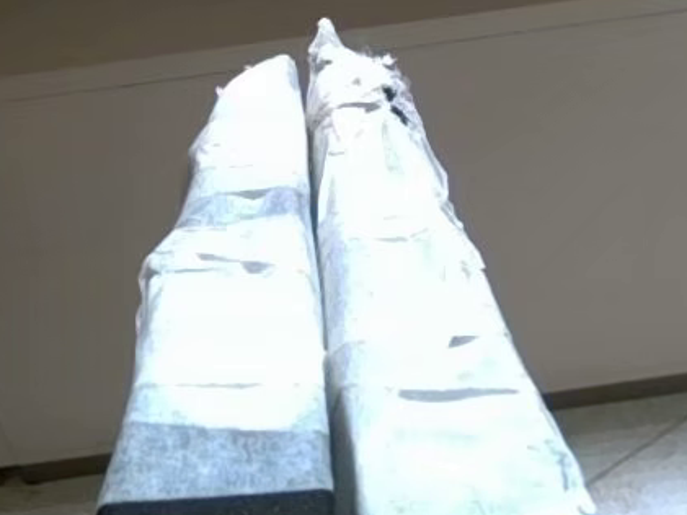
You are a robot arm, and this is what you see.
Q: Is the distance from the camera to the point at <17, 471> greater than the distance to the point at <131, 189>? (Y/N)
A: Y
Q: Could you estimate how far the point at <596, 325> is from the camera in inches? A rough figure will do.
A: 29
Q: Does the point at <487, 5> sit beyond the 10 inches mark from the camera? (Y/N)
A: Y
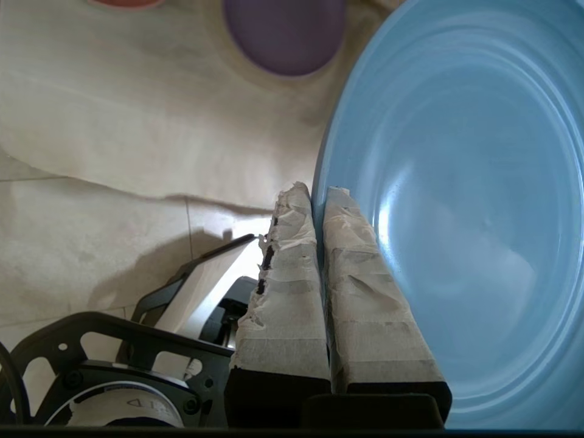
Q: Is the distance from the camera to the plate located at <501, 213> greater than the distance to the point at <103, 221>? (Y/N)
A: N
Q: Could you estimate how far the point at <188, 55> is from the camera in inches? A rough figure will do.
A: 24
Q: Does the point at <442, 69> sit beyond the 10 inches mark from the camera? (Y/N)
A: N
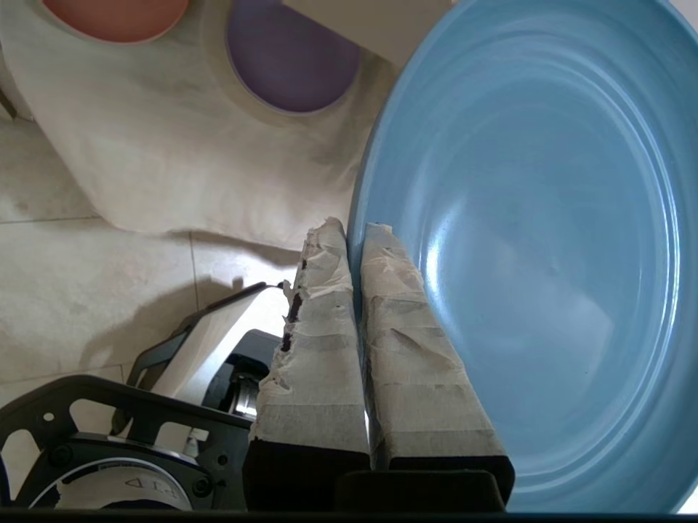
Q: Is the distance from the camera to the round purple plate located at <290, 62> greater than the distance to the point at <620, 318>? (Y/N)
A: Y
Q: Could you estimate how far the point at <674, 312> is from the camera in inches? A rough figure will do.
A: 9
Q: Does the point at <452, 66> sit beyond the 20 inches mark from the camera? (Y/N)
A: N
